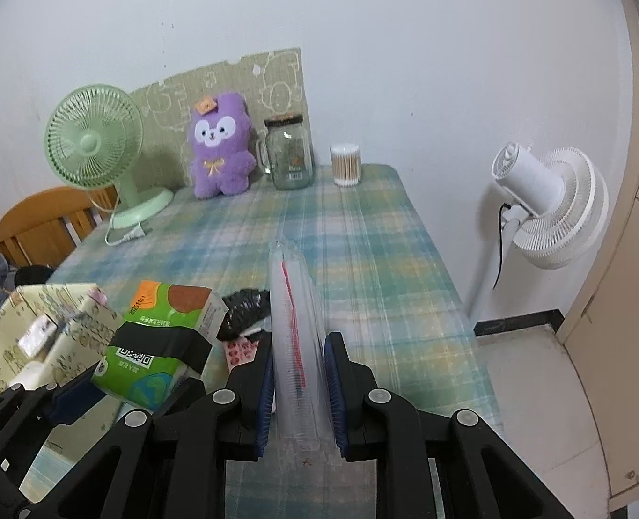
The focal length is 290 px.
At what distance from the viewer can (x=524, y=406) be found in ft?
2.57

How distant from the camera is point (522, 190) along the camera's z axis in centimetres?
46.1

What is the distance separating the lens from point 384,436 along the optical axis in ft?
0.21

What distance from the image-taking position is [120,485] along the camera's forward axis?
3.6 cm

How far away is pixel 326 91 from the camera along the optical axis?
535mm

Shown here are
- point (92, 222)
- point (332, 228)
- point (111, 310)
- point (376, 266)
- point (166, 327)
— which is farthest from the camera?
point (92, 222)

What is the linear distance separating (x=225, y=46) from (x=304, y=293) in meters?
0.61

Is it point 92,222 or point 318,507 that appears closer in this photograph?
point 318,507

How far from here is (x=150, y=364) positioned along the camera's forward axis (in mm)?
113

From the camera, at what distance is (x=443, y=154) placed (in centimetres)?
60.9

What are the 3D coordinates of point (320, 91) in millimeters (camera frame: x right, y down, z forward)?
(8, -355, 534)

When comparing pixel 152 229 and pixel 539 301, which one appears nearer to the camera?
pixel 152 229

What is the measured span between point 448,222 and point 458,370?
1.905ft

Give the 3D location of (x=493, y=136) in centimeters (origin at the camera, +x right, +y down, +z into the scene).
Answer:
(43.1, -30.3, 56.9)

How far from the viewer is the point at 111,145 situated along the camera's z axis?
0.40 meters

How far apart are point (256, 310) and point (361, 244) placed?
0.17 m

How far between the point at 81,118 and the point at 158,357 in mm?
527

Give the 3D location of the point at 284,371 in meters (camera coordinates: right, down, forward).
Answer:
(-0.012, 0.041, 0.099)

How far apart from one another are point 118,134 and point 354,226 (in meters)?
0.46

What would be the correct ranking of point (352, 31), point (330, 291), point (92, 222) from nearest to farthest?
point (330, 291) → point (352, 31) → point (92, 222)

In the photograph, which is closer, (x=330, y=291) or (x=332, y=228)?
(x=330, y=291)

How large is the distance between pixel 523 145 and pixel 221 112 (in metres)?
0.73

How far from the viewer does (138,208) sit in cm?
54.0
